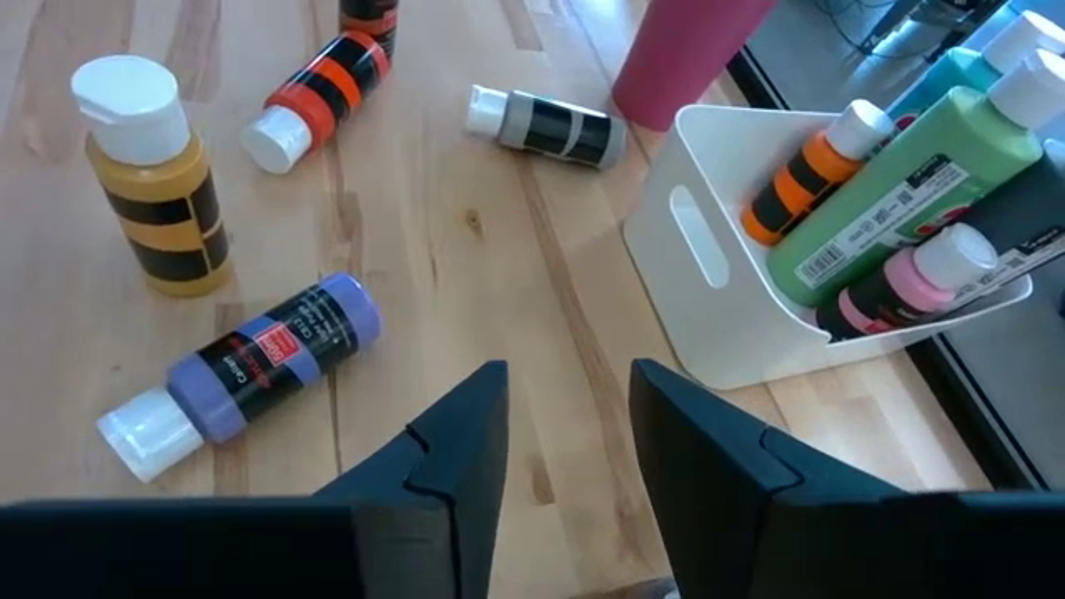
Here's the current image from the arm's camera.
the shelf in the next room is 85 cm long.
What's the minimum gripper opening that fits around the white flip cap at (133, 110)? Use a full sentence. In reality, the white flip cap at (133, 110) is 2.7 centimetres wide.
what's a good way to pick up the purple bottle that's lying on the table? grip it gently across the middle of its body and lift without squeezing hard, in case the cap is loose.
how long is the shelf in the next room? the shelf in the next room is 85 cm long.
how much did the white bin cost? can't tell from the photo
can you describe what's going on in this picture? a black two-fingered gripper is reaching over a wooden table with several paint bottles on it, some standing and some lying down. on the right there's a white bin holding more bottles, with a tall magenta cylinder behind it. the gripper's fingers are open and nothing is between them.
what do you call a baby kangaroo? a joey
